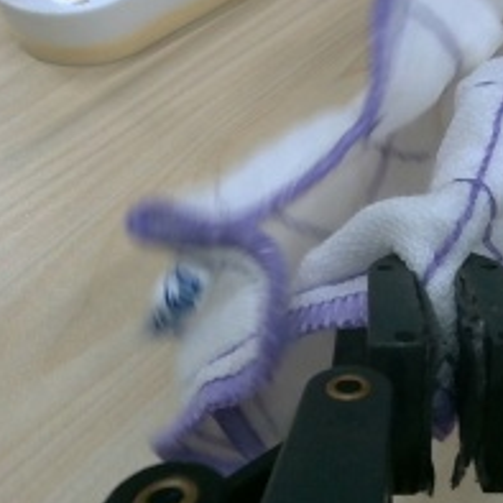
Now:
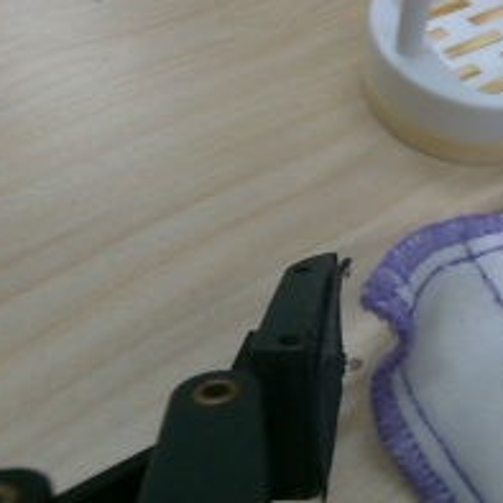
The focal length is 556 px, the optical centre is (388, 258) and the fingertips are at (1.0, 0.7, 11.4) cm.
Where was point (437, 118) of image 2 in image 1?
[49, 32]
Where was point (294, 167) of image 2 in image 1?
out of view
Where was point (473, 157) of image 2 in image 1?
[91, 57]
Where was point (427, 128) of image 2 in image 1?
[50, 43]
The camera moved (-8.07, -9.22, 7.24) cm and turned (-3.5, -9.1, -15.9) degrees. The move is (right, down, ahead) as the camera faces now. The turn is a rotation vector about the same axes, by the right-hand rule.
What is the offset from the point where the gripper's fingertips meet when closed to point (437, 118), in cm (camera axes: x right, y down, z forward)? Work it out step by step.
Match in image 1: (49, 32)
Lens distortion: small
With the camera's turn undone = (49, 32) rotated by (3.5, 9.1, 15.9) degrees = (225, -61)
Parallax in x = 225 - 437 = -212 px
Pixels from centre = 225 - 388 = -163 px
Depth = (focal length * move right - pixels from centre * move ahead) / parallax = (556 * (-8.07) - (-163) * 7.24) / (-212) = (-4486.92 - (-1180.12)) / (-212) = -3306.8 / (-212) = 15.6 cm
Right of the camera = (x - centre x) * depth / focal length = (437 - 388) * 15.6 / 556 = 1.4 cm
Down from the camera = (y - centre y) * depth / focal length = (118 - 258) * 15.6 / 556 = -3.9 cm
From the fingertips = (right, down, depth) - fingertips = (1.4, -3.9, 15.6) - (1.0, 0.7, 11.4) = (0.4, -4.6, 4.2) cm
Between the fingers? no
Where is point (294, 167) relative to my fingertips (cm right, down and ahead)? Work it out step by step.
Match in image 1: out of view, so can't triangulate
Depth by eye ≈ 16.2 cm
Right of the camera = (x - centre x) * depth / focal length = (294 - 388) * 16.2 / 556 = -2.7 cm
Down from the camera = (y - centre y) * depth / focal length = (167 - 258) * 16.2 / 556 = -2.7 cm
From the fingertips = (right, down, depth) - fingertips = (-2.7, -2.7, 16.2) - (1.0, 0.7, 11.4) = (-3.7, -3.4, 4.8) cm
Between the fingers? no
